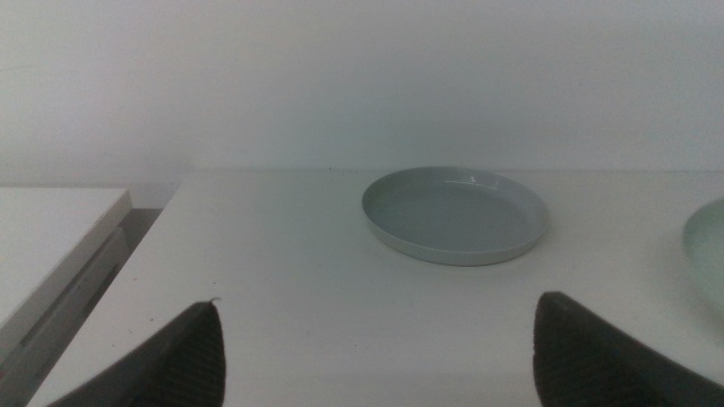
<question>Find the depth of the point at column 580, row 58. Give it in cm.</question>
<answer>59.0cm.</answer>
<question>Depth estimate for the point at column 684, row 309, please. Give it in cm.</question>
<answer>40.1cm.</answer>
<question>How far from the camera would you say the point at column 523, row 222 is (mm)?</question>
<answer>523mm.</answer>
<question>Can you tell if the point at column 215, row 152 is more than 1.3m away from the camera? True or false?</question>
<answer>False.</answer>
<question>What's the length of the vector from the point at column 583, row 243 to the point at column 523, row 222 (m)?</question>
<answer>0.059m.</answer>
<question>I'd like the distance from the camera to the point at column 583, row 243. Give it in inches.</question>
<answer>19.4in.</answer>
